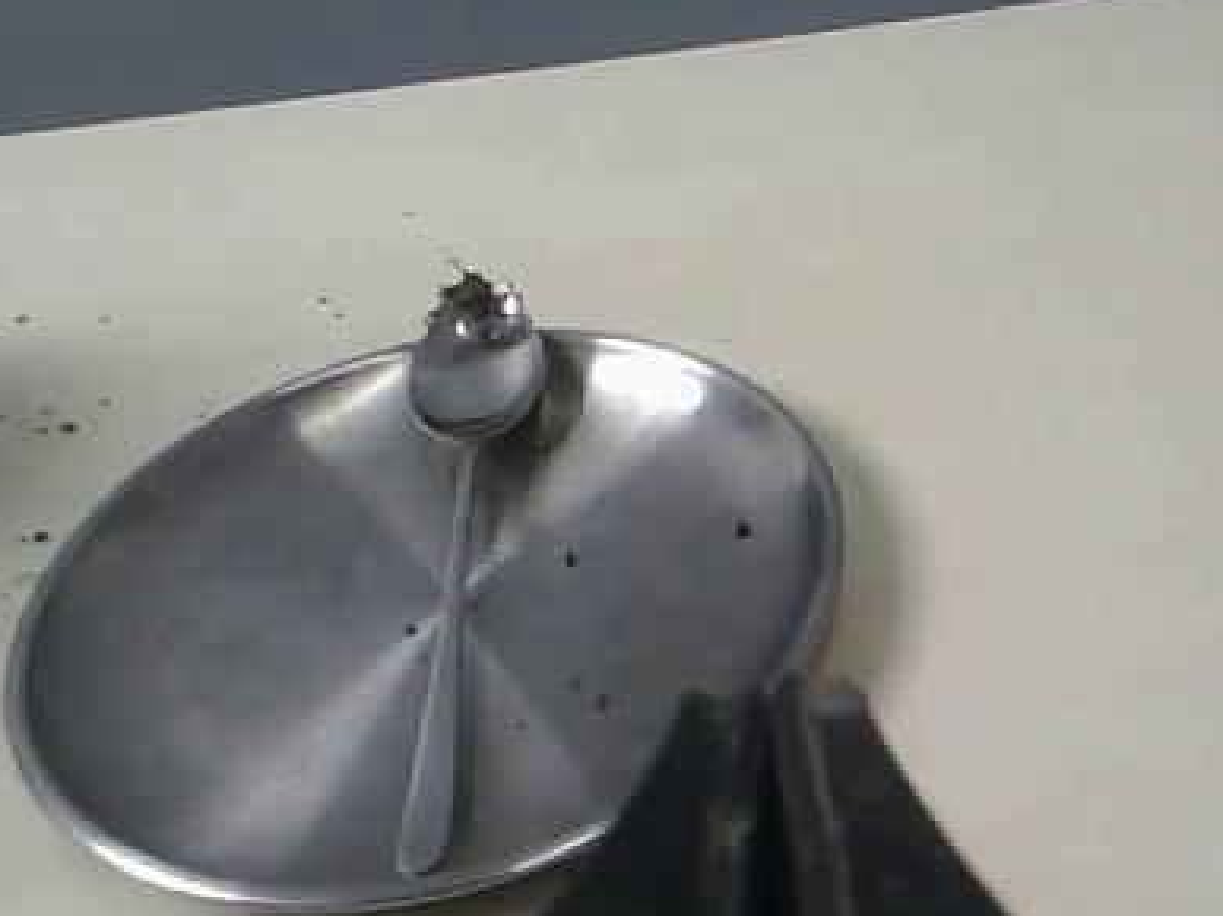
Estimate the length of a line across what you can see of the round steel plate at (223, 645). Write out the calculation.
True span ≈ 20.2 cm
Edges: (21, 757), (832, 486)
Apparent span = √((832 − 21)² + (757 − 486)²) = 855 px
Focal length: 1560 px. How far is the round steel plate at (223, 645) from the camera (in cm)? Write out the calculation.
Distance from the camera = focal length × true span ÷ apparent span = 1560 × 20.2 ÷ 855 = 36.9 cm
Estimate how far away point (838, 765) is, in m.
0.100
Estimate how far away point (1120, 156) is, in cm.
57.8
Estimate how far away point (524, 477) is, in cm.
44.3
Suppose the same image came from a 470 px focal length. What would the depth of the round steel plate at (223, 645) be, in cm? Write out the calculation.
Distance from the camera = focal length × true span ÷ apparent span = 470 × 20.2 ÷ 855 = 11.1 cm
